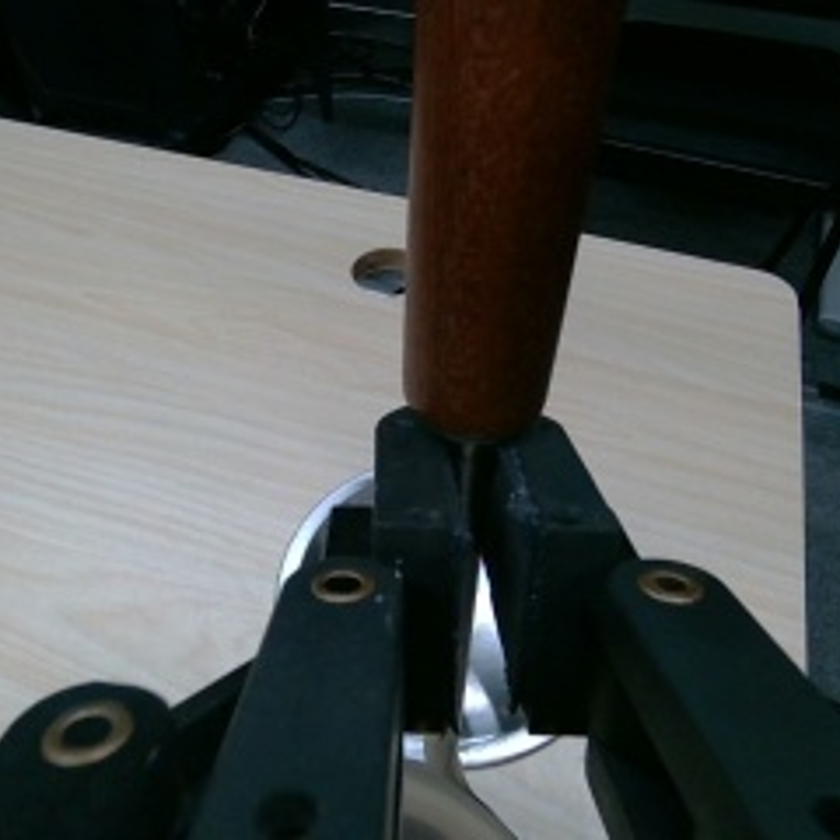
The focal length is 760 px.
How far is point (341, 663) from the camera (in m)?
0.063
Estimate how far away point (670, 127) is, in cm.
99.2
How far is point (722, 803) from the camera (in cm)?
5.1
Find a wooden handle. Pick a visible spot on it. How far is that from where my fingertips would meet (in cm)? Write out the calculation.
Where the fingertips would meet: pixel (457, 478), depth ≈ 11.2 cm
Wooden handle: pixel (516, 57), depth ≈ 7.0 cm
Ahead = object depth − fingertip depth = 7.0 − 11.2 = -4.2 cm
Right of the fingertips ≈ 0.2 cm
Down from the fingertips ≈ -4.2 cm
Distance = √(ahead² + right² + down²) = √((-4.2)² + 0.2² + (-4.2)²) = 5.9 cm
